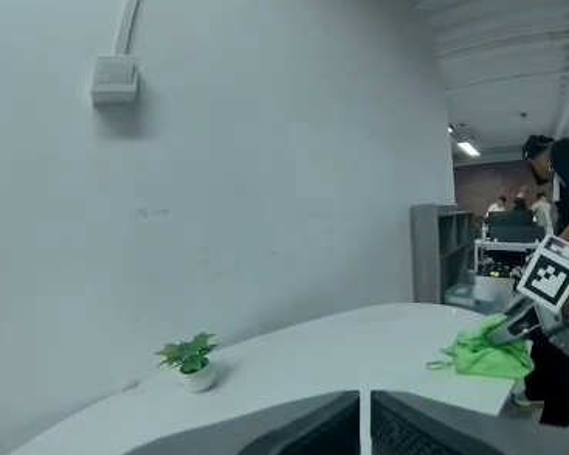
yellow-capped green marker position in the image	not in frame
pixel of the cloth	(489, 351)
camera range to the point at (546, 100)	1.8 metres
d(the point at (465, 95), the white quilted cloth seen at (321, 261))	not in this picture
